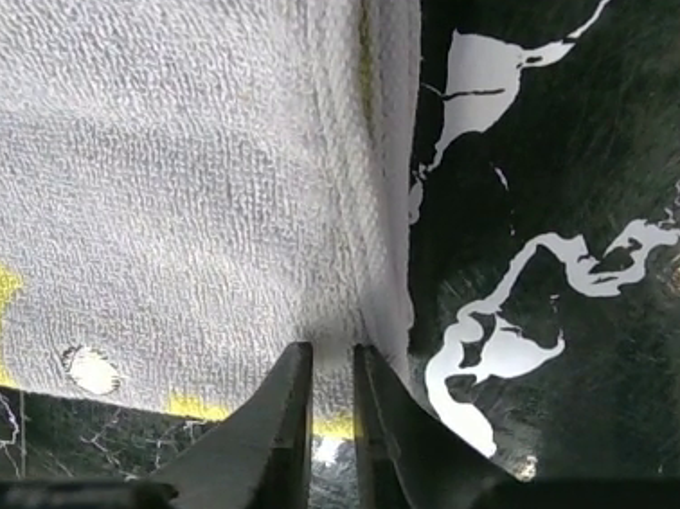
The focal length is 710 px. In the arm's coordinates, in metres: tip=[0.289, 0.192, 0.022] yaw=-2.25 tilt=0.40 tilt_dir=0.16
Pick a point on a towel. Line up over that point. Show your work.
Towel: at (87, 76)
Going straight down, the gripper lands at: (331, 360)
Gap right in the image ≈ -0.041 m
Gap up in the image ≈ 0.060 m
Image right, in the arm's axes = (cos(yaw), sin(yaw)) = (cos(-2.25), sin(-2.25)) = (-0.628, -0.778)
Image up, in the arm's axes = (-sin(yaw), cos(yaw)) = (0.778, -0.628)
Move = gap right × image right + gap up × image up = -0.041 × (-0.628, -0.778) + 0.060 × (0.778, -0.628) = (0.072, -0.006) m
New position = tip + move = (0.289, 0.192) + (0.072, -0.006) = (0.361, 0.186) m
Distance to move = √(0.072² + (-0.006)²) = 0.072 m
Lined up already (within 0.02 m)? 0.072 ≥ 0.02, so no
